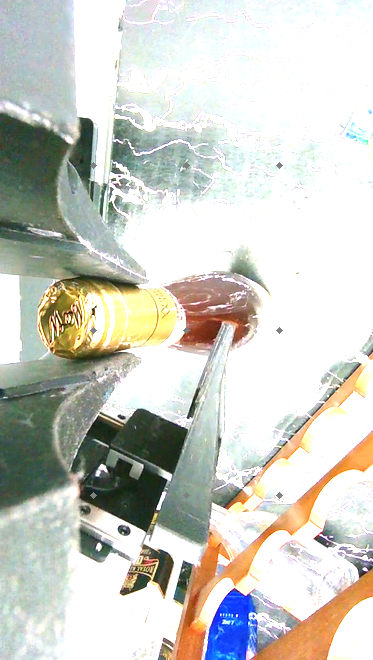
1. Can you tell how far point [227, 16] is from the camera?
343 millimeters
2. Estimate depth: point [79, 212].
82 millimeters
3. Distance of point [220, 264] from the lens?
413 millimeters
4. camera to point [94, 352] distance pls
118 millimeters
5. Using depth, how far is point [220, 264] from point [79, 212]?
341 millimeters
